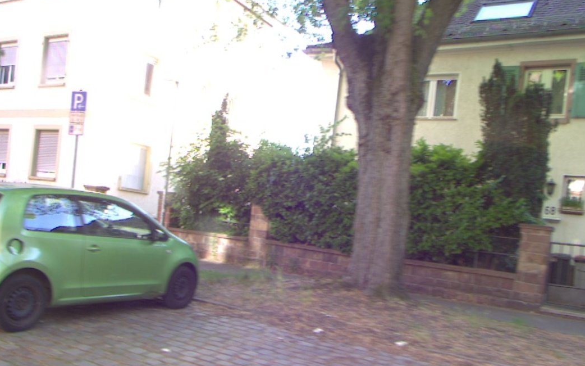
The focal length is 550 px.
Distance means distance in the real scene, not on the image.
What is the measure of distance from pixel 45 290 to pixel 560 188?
42.0 ft

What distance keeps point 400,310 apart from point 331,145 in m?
7.15

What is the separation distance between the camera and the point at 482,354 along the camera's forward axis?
20.9ft

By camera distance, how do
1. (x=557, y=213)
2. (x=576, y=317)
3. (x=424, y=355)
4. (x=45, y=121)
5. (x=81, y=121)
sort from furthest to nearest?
(x=45, y=121)
(x=557, y=213)
(x=81, y=121)
(x=576, y=317)
(x=424, y=355)

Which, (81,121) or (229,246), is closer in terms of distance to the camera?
(81,121)

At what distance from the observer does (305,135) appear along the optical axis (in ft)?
47.3

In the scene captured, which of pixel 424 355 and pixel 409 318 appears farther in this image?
pixel 409 318

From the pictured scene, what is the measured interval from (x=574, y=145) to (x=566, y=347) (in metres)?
8.88

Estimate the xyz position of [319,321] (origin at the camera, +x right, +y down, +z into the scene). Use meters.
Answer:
(0.35, 1.78, 7.28)

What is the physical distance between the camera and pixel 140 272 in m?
6.78

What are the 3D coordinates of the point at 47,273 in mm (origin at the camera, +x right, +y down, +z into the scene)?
(-2561, 905, 5657)

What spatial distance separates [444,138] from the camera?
15966 mm

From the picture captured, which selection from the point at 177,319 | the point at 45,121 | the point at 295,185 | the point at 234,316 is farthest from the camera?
the point at 45,121

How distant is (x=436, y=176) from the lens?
12029mm

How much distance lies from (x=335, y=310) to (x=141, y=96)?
45.6 feet

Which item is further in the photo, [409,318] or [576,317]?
[576,317]

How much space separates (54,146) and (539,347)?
16.3 meters

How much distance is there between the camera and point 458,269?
11.3 metres

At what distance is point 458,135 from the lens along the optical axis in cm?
1577

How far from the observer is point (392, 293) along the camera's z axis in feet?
27.1

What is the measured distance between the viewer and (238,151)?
49.3 feet

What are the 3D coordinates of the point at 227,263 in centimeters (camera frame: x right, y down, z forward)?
(-165, 198, 1395)

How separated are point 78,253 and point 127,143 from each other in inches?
531
